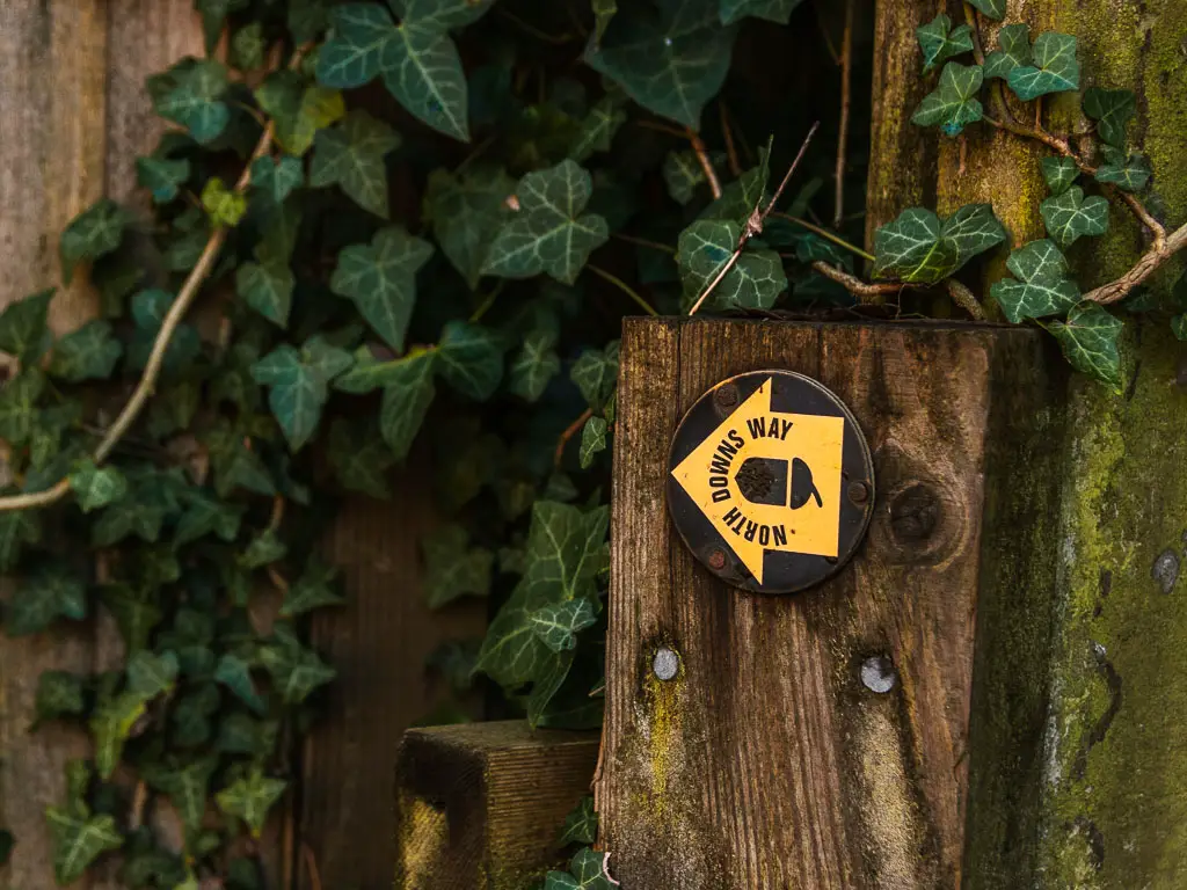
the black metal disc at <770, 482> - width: 2.9 inches
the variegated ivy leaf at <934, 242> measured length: 1.8 inches
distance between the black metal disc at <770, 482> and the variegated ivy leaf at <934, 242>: 4.5 inches
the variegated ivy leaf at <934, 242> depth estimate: 27.5 inches
